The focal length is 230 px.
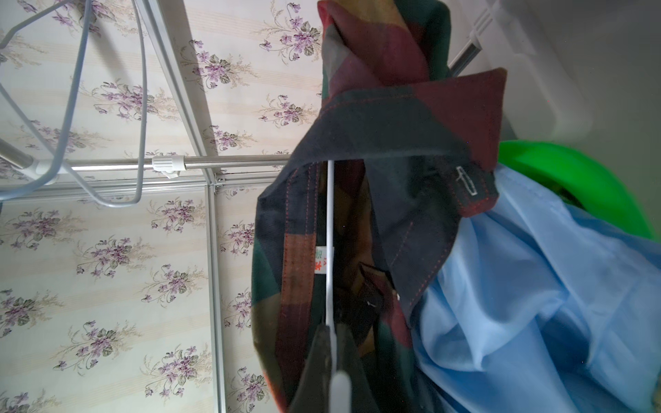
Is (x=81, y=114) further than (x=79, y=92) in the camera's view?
Yes

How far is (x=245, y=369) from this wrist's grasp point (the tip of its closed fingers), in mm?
801

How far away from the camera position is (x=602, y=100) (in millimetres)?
175

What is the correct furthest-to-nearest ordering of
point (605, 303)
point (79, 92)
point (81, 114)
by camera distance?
point (81, 114)
point (79, 92)
point (605, 303)

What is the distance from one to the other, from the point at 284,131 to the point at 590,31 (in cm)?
67.5

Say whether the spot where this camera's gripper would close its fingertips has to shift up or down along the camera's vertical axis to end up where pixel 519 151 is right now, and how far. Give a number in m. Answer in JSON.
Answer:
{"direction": "up", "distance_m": 0.081}

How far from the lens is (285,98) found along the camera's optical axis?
635mm

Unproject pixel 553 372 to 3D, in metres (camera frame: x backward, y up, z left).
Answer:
(-0.128, -0.086, -0.122)

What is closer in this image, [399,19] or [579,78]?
[399,19]

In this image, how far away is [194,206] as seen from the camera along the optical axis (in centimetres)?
83.5

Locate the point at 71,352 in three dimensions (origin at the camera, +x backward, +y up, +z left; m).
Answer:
(-0.619, -0.367, 0.700)

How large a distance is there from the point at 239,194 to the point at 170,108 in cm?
36.1

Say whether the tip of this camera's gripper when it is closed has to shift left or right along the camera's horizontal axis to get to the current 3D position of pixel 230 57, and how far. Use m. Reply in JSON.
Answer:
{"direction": "left", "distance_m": 0.227}

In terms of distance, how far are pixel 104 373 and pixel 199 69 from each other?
0.783 m

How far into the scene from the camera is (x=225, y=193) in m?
0.877

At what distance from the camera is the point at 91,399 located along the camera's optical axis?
1.972ft

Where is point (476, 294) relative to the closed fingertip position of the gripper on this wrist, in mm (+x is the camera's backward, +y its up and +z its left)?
(-38, 3, -82)

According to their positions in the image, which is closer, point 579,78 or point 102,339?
point 579,78

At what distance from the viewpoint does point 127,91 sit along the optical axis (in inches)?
20.91

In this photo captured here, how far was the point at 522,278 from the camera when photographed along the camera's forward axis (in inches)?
5.12

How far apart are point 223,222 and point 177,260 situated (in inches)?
7.09

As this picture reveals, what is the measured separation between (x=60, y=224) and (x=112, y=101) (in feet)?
1.486

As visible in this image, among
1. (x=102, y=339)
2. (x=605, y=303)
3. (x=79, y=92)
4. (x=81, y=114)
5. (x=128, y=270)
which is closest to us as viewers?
(x=605, y=303)

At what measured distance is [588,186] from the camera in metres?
0.117

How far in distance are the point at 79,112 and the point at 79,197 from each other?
13.36 inches

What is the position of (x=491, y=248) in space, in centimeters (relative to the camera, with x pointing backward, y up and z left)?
(-14.1, -2.5, -9.7)

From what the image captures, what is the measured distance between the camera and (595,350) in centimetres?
12.0
